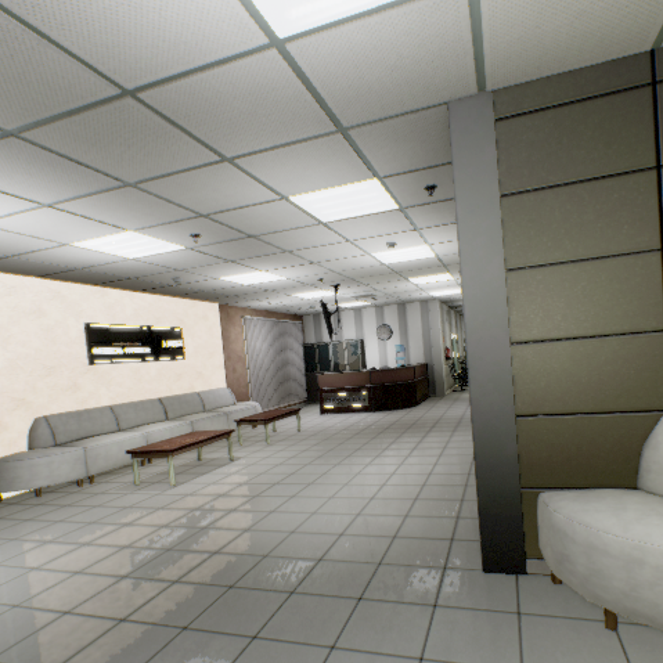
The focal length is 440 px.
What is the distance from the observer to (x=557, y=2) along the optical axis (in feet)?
7.61

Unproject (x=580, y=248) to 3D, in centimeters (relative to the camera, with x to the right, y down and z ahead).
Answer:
(162, -53, 283)

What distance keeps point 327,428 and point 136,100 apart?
8.15 meters

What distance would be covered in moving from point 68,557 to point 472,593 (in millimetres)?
3625

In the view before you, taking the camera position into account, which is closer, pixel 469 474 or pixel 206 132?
pixel 206 132

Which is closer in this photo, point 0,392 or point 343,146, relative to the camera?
point 343,146

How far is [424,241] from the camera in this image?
695 centimetres

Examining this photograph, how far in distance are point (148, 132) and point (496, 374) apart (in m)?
2.94

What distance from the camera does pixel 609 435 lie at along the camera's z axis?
271 centimetres

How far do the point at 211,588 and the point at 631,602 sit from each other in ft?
8.89

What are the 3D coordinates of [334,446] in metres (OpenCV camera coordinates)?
(0.07, 2.14, 7.98)

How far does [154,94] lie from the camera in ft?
9.58

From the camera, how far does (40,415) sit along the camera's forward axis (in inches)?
286

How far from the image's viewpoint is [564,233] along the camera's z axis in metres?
2.87

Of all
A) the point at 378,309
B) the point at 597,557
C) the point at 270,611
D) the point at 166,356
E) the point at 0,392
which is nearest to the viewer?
the point at 597,557

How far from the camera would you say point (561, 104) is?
2.91 metres

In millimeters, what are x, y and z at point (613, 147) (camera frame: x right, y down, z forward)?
(1776, -1138, 2786)

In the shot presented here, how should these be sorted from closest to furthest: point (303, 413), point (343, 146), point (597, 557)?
point (597, 557), point (343, 146), point (303, 413)

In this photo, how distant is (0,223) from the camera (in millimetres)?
4961

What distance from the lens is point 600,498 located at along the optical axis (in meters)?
2.46

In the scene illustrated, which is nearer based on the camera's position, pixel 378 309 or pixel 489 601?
pixel 489 601

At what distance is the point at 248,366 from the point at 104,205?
8534mm

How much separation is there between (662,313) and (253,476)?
536 cm
